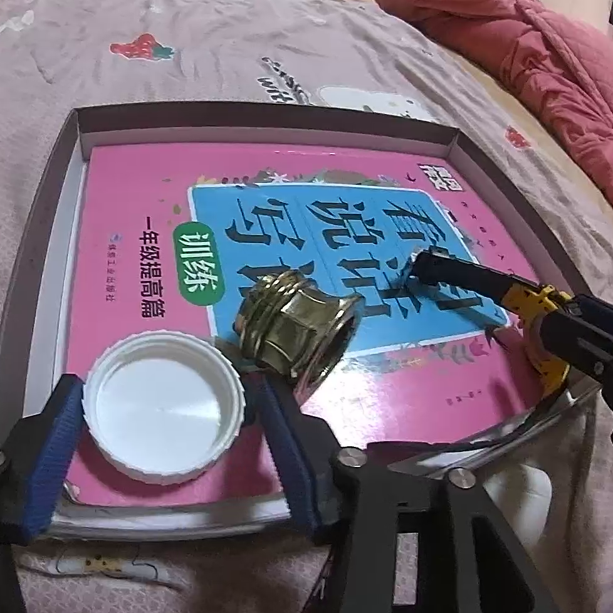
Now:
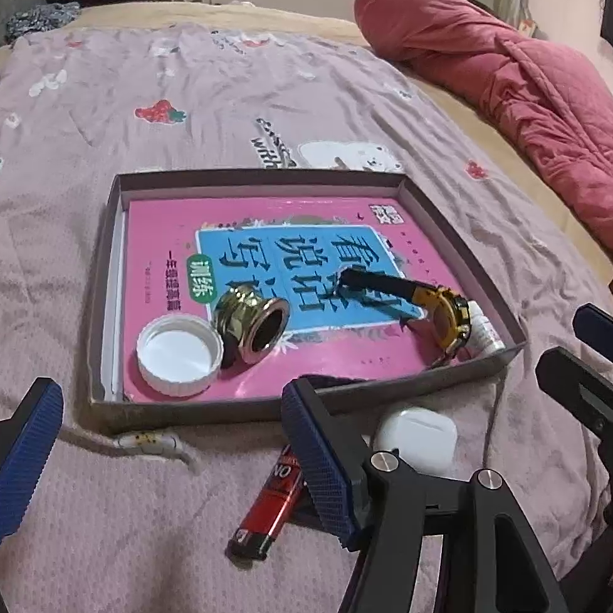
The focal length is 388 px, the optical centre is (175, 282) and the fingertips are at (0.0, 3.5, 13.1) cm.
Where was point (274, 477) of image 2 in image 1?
[310, 597]
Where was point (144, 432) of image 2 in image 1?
[100, 556]
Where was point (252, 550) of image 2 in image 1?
out of view
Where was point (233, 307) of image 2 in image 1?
[273, 313]
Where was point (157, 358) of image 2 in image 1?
[123, 411]
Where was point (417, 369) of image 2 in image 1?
[519, 410]
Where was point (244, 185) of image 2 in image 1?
[254, 127]
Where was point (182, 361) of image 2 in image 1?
[167, 418]
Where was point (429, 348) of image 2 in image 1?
[523, 372]
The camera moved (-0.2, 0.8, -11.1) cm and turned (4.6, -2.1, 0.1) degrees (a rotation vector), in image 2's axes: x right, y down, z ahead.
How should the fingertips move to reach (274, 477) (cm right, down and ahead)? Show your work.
Same point in image 1: (310, 597)
Lens distortion: too large to triangulate
Depth ≈ 19.1 cm
Right of the camera ≈ 5.5 cm
Down from the camera ≈ 10.8 cm
From the fingertips = (right, down, depth) − fingertips = (5.5, 10.8, 19.1) − (0.0, 3.5, 13.1) = (5.5, 7.3, 6.0) cm
Between the fingers? no
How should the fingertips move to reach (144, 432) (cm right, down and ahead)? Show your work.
Same point in image 1: (100, 556)
Lens distortion: too large to triangulate
Depth ≈ 19.9 cm
Right of the camera ≈ -1.7 cm
Down from the camera ≈ 8.2 cm
From the fingertips = (right, down, depth) − fingertips = (-1.7, 8.2, 19.9) − (0.0, 3.5, 13.1) = (-1.7, 4.7, 6.8) cm
Between the fingers? no
